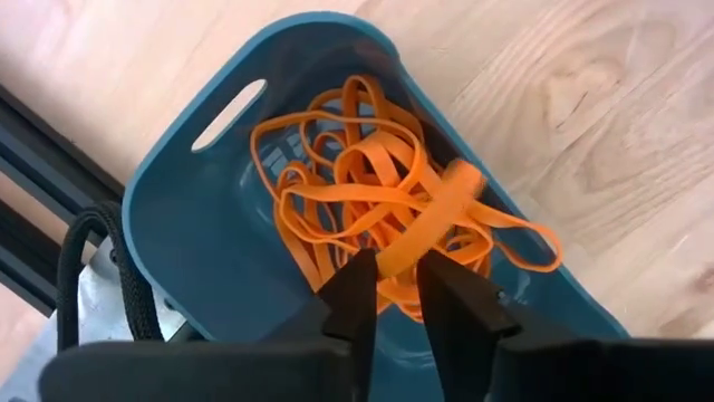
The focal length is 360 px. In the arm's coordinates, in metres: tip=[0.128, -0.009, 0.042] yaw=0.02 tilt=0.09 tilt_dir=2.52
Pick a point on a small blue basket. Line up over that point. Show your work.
Small blue basket: at (209, 252)
Where the gripper would land: (392, 243)
Gap right in the picture ≈ -0.070 m
Gap up in the picture ≈ -0.008 m
Picture right, in the arm's axes = (cos(yaw), sin(yaw)) = (cos(0.02), sin(0.02)) = (1.000, 0.020)
Picture up, in the arm's axes = (-sin(yaw), cos(yaw)) = (-0.020, 1.000)
Move = gap right × picture right + gap up × picture up = -0.070 × (1.000, 0.020) + (-0.008) × (-0.020, 1.000) = (-0.070, -0.009) m
New position = tip + move = (0.128, -0.009) + (-0.070, -0.009) = (0.058, -0.018) m
Length of the move = √((-0.070)² + (-0.009)²) = 0.071 m
Lined up before moving (within 0.02 m)? 0.071 ≥ 0.02, so no
